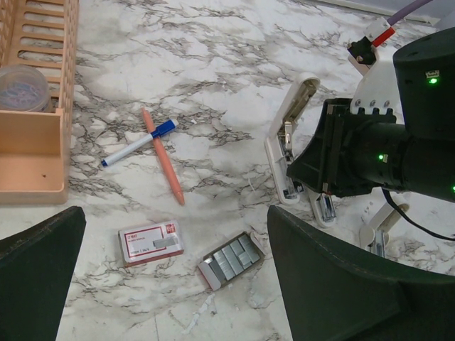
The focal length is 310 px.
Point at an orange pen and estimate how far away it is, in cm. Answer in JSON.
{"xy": [161, 150], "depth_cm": 39.6}
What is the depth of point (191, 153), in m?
0.418
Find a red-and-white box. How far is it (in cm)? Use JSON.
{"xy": [152, 243], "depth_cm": 34.3}
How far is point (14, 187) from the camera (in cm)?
34.0
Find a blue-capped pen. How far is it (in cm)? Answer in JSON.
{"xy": [167, 127], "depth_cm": 39.6}
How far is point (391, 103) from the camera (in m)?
0.304
